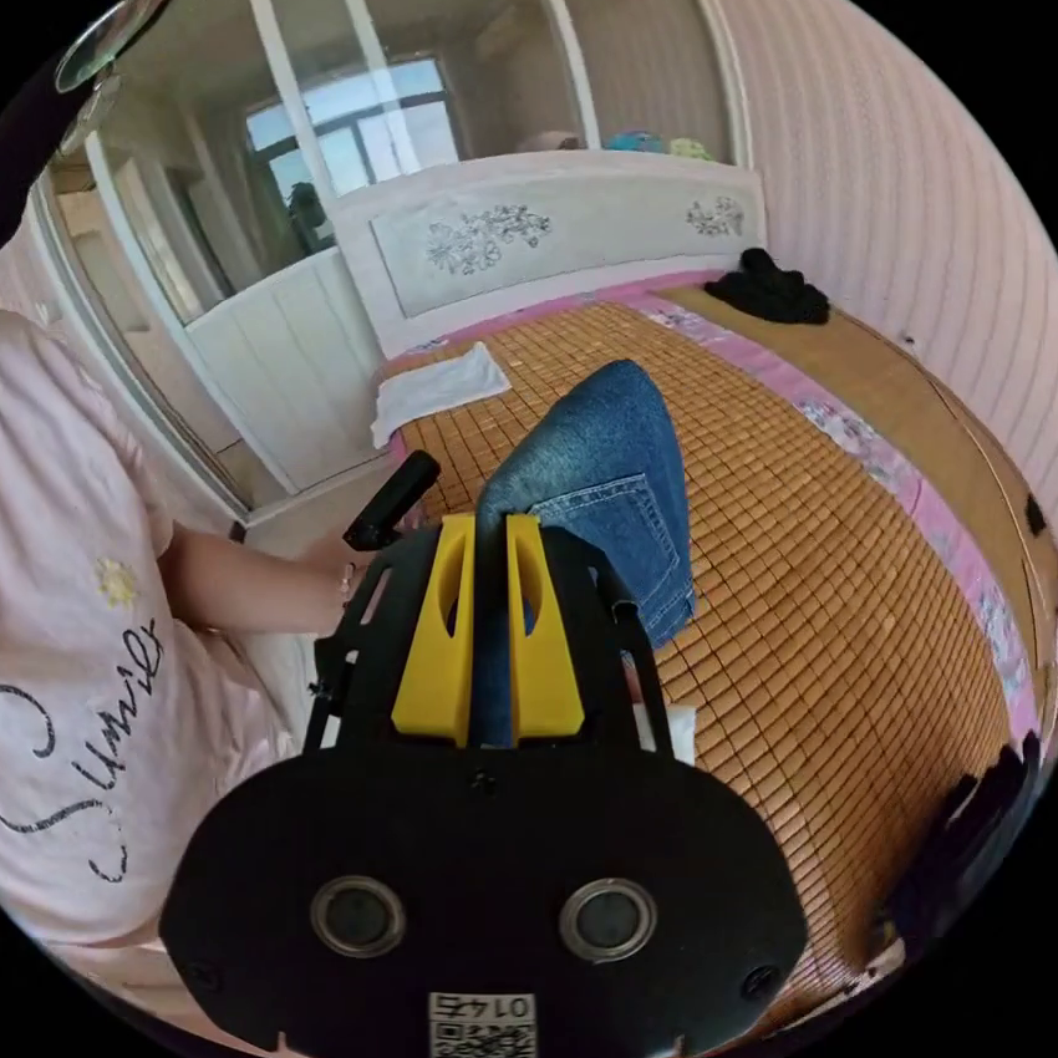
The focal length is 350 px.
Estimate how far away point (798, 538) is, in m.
0.426
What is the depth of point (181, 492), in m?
1.086
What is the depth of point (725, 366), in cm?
72.2
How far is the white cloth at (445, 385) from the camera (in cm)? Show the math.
Real size ~ 33.6 cm
Edge pixels: (376, 416), (497, 363)
Size in pixels = sqrt((497 - 376)**2 + (416 - 363)**2) = 132 px
Distance from the camera = focal length * real size / size in pixels = 350 * 33.6 / 132 = 89.1 cm
